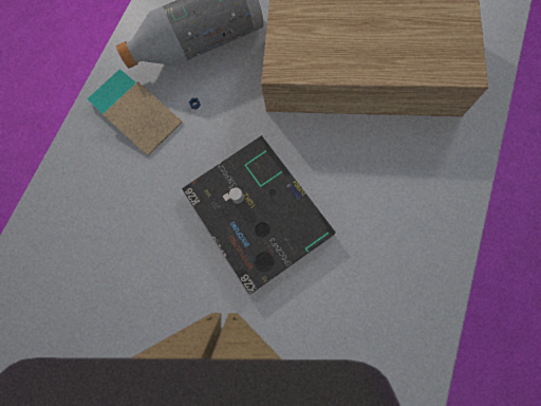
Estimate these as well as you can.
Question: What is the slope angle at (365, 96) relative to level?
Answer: 90 degrees

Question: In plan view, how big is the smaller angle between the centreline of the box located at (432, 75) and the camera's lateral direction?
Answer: 5 degrees

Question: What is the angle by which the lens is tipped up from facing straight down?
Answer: 16 degrees

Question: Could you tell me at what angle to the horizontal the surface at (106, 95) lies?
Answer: 0 degrees

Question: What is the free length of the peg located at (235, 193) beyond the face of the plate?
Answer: 0.016 meters

